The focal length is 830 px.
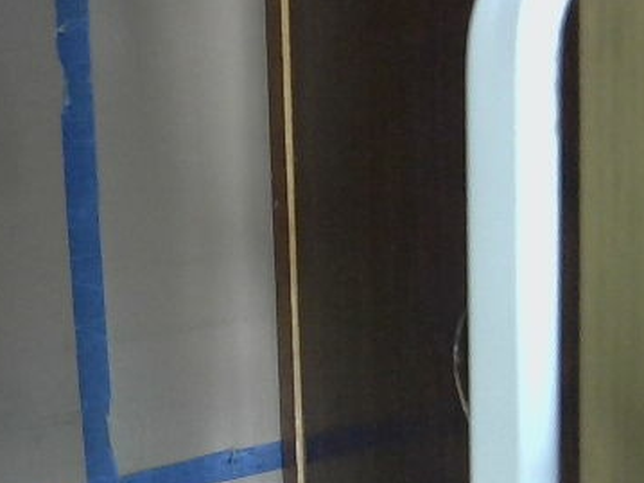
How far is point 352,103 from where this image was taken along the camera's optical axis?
0.746 ft

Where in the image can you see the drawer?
(375, 230)

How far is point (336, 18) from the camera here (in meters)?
0.230

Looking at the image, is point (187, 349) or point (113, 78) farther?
point (187, 349)

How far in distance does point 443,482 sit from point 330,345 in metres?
0.058

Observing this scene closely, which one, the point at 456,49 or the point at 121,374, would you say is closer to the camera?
the point at 456,49

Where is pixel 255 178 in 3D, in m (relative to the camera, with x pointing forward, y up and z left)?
(0.278, 0.021, 0.022)

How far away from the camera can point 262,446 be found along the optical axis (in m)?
0.290

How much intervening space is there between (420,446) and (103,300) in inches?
4.20

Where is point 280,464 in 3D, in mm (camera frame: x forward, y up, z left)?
(294, -78, 15)

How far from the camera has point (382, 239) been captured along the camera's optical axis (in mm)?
221

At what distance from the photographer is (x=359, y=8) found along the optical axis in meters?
0.219

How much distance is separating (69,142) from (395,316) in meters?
0.111

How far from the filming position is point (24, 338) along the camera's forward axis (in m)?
0.246

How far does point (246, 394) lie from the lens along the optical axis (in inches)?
11.21

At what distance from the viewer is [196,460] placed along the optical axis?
278 mm

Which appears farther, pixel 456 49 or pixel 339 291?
pixel 339 291

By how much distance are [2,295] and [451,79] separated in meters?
0.144
